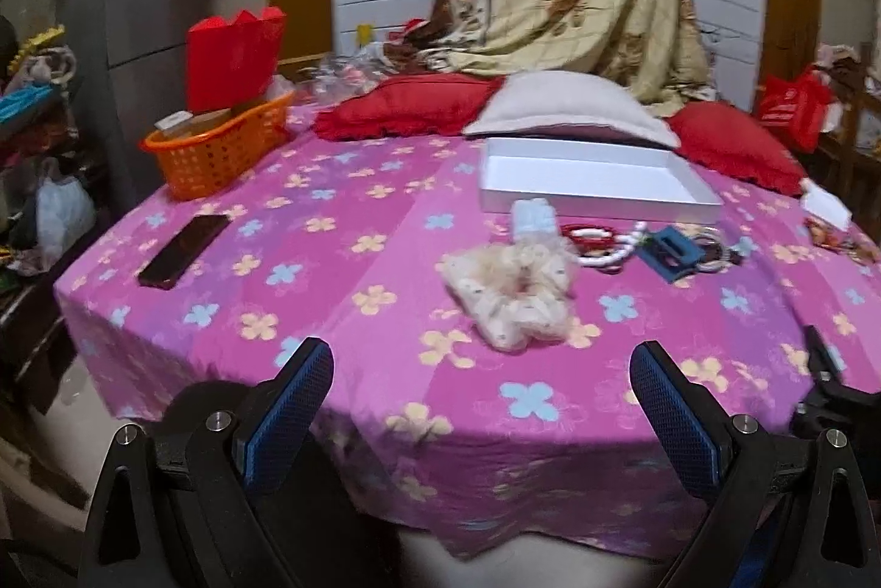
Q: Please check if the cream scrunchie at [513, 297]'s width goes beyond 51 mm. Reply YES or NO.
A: YES
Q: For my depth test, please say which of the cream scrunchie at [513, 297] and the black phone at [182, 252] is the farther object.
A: The more distant is the black phone.
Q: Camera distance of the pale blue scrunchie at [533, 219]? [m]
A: Around 0.390 m.
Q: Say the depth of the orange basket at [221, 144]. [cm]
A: Around 49.5 cm.
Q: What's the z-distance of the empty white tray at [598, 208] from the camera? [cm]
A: Approximately 45.7 cm.
